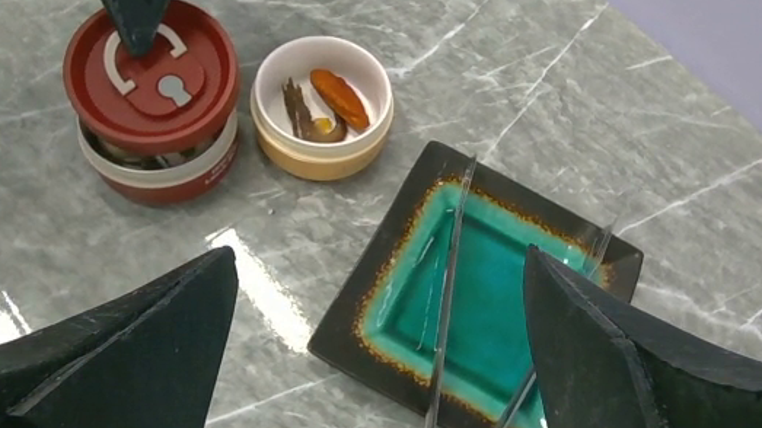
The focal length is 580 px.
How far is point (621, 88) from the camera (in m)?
0.59
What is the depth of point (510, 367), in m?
0.43
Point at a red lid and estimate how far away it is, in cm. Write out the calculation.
Position in the image: (160, 102)
Edges: (67, 91), (236, 67)
Apparent span = √((236 - 67)² + (91 - 67)²) = 171 px
True span ≈ 11.0 cm
Distance from the camera = focal length × true span / apparent span = 580 × 11.0 / 171 = 37.3 cm
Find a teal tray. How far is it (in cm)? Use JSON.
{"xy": [378, 331], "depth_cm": 42.1}
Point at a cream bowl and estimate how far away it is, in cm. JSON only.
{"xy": [300, 56], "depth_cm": 48.5}
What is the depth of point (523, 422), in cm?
40.6
